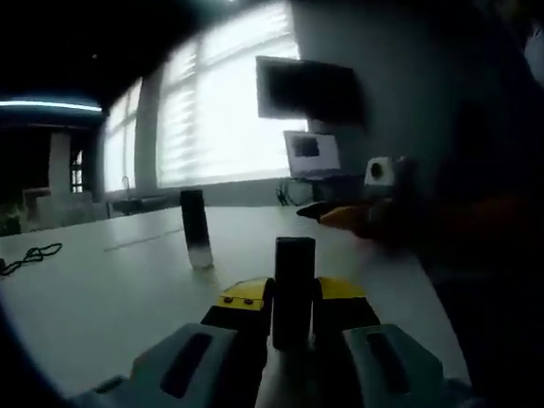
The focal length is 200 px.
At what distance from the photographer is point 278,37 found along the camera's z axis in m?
1.243

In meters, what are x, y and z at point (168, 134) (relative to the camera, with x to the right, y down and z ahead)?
(-1.204, -0.776, 1.953)

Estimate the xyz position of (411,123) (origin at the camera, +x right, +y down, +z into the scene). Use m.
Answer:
(0.855, -0.491, 0.926)

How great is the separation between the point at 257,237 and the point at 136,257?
0.924 feet

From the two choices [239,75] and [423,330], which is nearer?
[423,330]

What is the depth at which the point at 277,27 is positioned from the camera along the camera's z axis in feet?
4.013

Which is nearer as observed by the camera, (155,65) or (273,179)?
(273,179)

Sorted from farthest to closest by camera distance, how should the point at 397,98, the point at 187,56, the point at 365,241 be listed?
the point at 187,56
the point at 397,98
the point at 365,241

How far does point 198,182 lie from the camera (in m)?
1.807

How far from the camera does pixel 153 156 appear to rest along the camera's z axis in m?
2.150

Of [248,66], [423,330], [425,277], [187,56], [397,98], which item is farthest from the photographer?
[187,56]

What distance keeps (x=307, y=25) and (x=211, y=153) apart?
4.624 ft

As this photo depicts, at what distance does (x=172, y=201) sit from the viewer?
6.600 feet

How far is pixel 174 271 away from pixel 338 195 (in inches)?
42.23

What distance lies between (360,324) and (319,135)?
3.794ft

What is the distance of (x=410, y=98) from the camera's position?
89.2cm

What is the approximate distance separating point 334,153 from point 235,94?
1013mm

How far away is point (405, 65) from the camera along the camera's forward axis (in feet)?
2.775

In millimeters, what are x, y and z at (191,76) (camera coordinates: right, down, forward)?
(-908, -1370, 1714)

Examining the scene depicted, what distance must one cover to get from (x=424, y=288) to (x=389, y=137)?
113.6 cm

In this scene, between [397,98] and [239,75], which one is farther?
[239,75]

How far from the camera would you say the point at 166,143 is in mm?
1985

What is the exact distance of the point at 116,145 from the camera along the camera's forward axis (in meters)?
2.644
